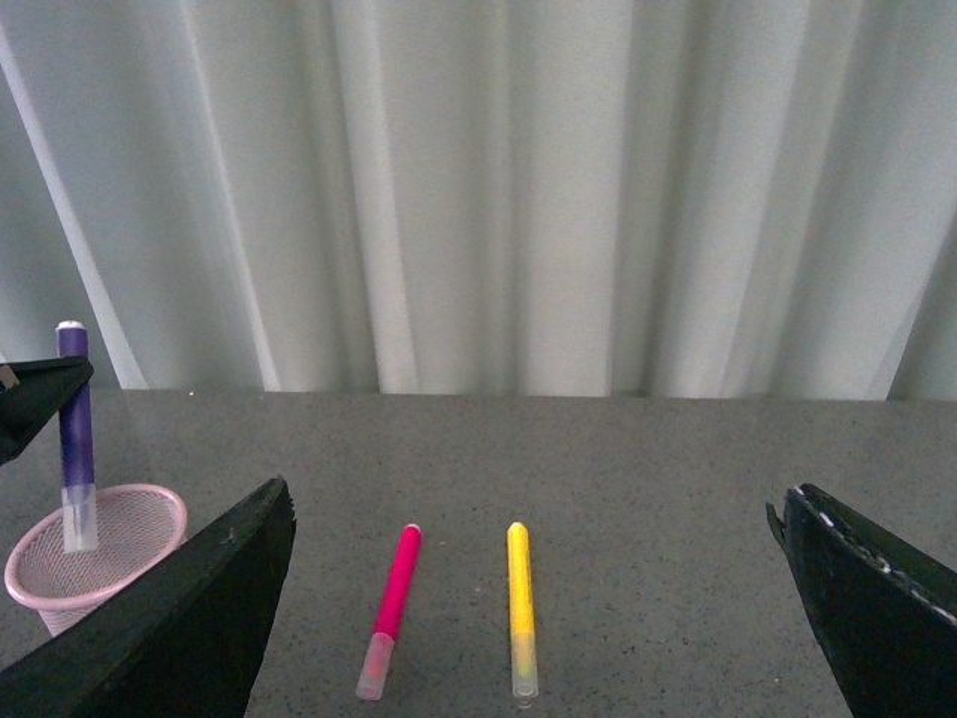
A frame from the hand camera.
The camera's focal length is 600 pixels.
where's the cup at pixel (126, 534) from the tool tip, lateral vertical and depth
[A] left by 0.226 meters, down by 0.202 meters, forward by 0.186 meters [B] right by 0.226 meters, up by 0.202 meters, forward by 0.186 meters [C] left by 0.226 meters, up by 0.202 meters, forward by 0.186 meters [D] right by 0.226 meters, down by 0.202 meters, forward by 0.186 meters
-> [A] left by 0.226 meters, down by 0.202 meters, forward by 0.186 meters
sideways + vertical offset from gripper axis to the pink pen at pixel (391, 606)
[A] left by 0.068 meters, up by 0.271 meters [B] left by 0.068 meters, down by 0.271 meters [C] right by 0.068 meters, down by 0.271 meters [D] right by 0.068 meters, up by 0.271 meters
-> [B] left by 0.068 meters, down by 0.271 meters
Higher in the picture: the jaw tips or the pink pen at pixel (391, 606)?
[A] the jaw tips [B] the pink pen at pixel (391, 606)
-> [A] the jaw tips
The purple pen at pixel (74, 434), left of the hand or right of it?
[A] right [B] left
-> [B] left
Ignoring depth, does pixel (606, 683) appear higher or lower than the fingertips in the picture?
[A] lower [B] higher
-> [A] lower
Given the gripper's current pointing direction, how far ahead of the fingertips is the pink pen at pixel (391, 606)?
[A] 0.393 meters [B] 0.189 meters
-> [B] 0.189 meters
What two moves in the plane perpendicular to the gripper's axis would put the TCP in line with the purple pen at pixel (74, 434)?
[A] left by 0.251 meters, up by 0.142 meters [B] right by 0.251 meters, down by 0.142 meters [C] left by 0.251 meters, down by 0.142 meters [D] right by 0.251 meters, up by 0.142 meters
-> [C] left by 0.251 meters, down by 0.142 meters
